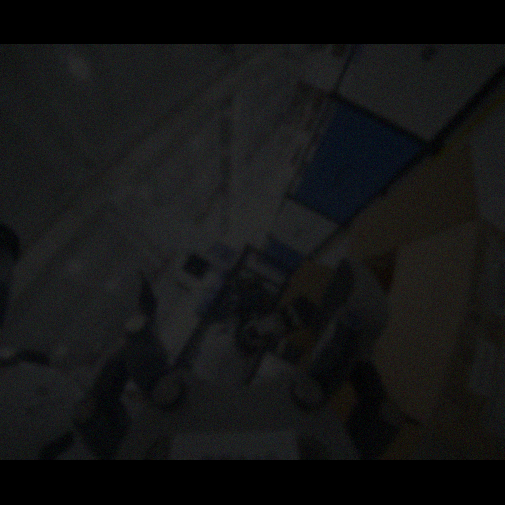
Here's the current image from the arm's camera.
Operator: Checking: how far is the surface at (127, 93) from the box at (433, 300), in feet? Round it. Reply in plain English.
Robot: distance from the surface at (127, 93) to the box at (433, 300) is roughly 15 feet
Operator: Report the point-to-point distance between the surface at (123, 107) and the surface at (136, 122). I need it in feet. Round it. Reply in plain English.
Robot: The distance separating the surface at (123, 107) and the surface at (136, 122) is roughly 1 foot.
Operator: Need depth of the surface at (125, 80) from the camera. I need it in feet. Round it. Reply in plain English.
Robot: Looking through the camera, the surface at (125, 80) is about 10 feet away.
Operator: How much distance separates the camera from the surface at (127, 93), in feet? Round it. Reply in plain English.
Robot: Seen from the camera, the surface at (127, 93) lies at a depth of 10 feet.
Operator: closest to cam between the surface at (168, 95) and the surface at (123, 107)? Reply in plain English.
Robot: Looking at the surface at (168, 95) and the surface at (123, 107), the camera sits closer to the surface at (123, 107).
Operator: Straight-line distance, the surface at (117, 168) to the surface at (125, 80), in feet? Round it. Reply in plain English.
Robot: The direct distance between the surface at (117, 168) and the surface at (125, 80) works out to 5 feet.
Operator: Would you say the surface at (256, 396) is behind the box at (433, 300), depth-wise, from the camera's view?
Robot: No
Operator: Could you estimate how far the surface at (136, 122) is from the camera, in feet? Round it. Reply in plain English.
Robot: The surface at (136, 122) appears at a camera distance of 12 feet.
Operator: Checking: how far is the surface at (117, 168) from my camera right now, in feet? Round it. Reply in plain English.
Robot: The photo places the surface at (117, 168) at a depth of 11 feet.
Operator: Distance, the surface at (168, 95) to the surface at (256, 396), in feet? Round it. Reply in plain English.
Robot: The vector from the surface at (168, 95) to the surface at (256, 396) has a length of 17 feet.
